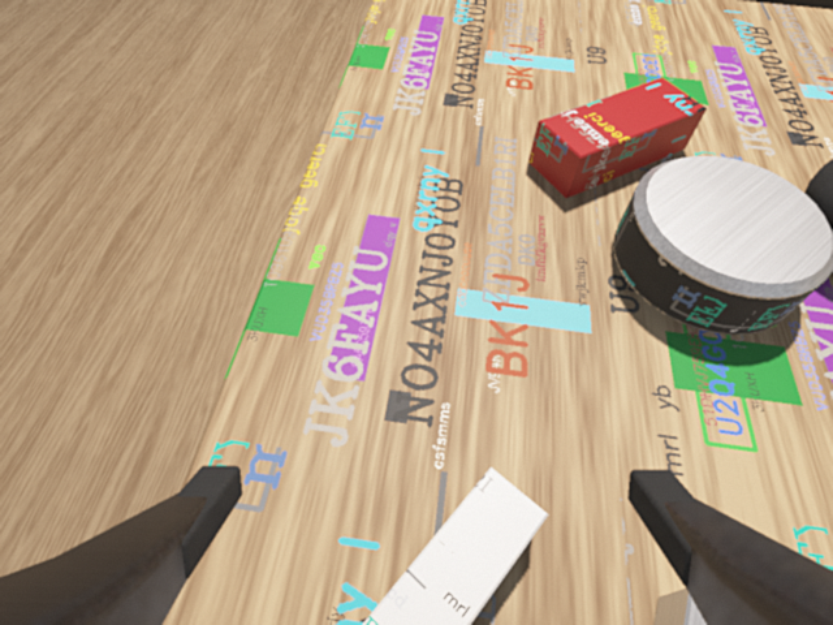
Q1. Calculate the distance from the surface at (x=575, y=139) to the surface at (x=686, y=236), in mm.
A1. 79 mm

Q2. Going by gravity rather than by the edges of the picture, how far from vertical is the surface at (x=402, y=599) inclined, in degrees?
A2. 90 deg

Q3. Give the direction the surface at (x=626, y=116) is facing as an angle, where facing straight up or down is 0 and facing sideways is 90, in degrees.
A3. 0 deg

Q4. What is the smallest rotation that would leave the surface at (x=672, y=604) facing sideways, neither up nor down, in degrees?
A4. 0 deg

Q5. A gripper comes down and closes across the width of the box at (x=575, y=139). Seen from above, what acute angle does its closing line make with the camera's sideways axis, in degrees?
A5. 57 deg

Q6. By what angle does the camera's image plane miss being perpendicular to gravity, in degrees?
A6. 35 deg

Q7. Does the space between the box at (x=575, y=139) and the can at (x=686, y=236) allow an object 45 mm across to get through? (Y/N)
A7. N

